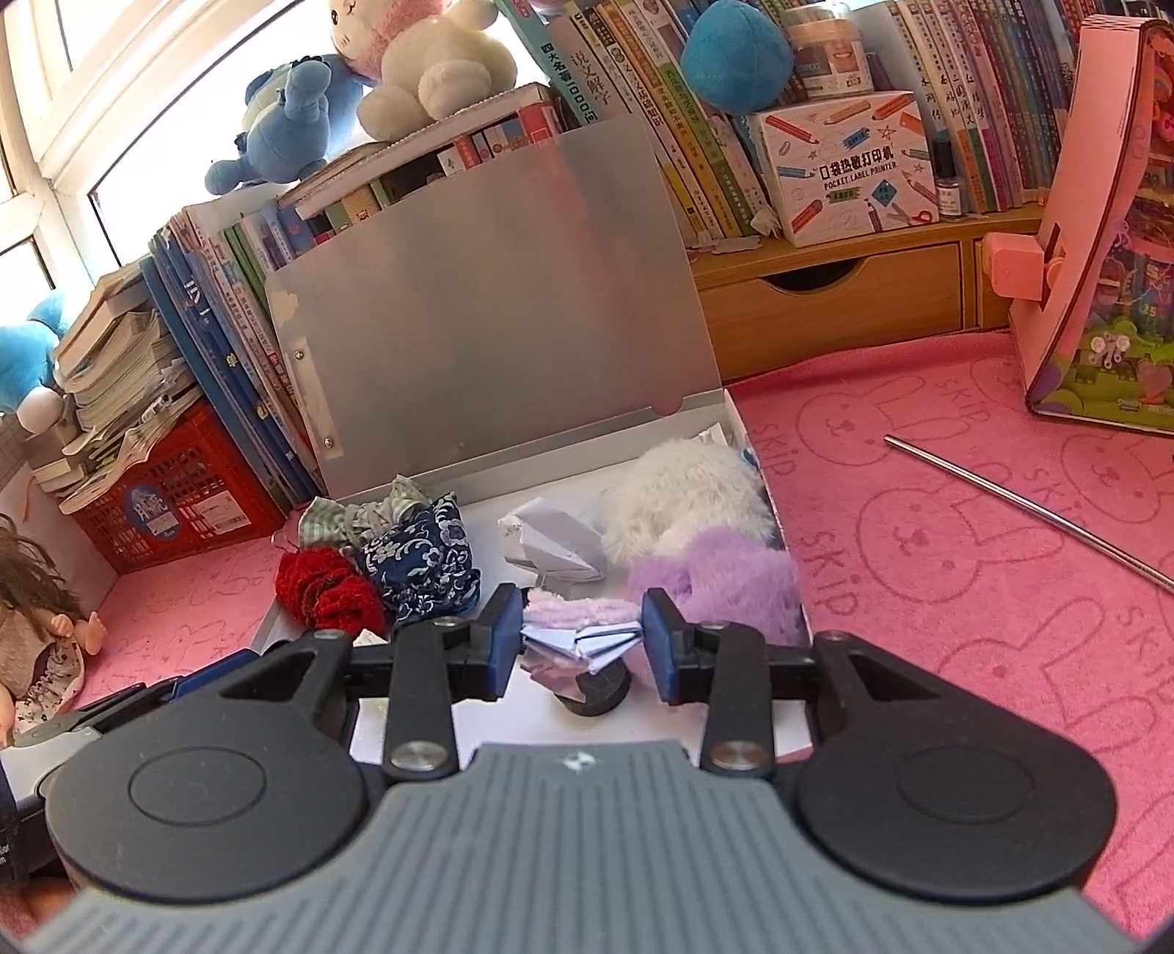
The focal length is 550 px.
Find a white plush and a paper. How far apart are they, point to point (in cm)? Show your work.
White plush: pixel (687, 488), depth ≈ 24.5 cm
Paper: pixel (544, 541), depth ≈ 25.5 cm
Offset across the image ≈ 7.0 cm
Depth offset = 25.5 - 24.5 = 1.0 cm
Total distance = √(offset across the image² + depth offset²) = √(7.0² + 1.0²) = 7.1 cm
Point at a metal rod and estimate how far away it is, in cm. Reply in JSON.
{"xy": [1033, 508], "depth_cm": 20.3}
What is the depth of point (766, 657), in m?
0.08
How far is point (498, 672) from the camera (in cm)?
9.4
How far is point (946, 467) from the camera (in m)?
0.25
